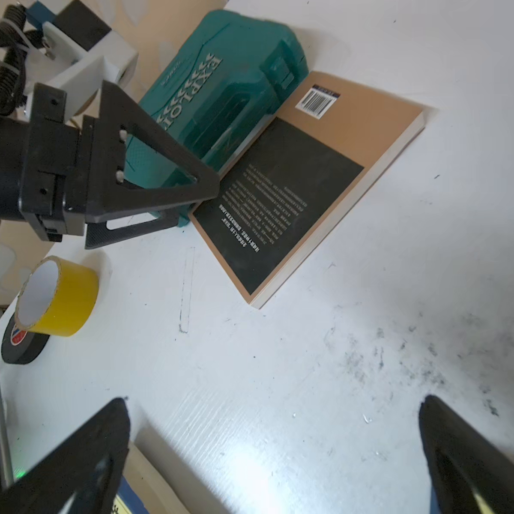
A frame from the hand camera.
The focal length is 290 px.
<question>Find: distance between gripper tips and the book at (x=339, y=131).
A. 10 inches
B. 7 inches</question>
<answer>A.</answer>
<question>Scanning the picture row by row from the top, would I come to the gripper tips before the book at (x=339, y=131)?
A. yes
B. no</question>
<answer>B.</answer>
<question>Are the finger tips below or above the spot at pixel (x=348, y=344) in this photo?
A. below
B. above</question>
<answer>A.</answer>
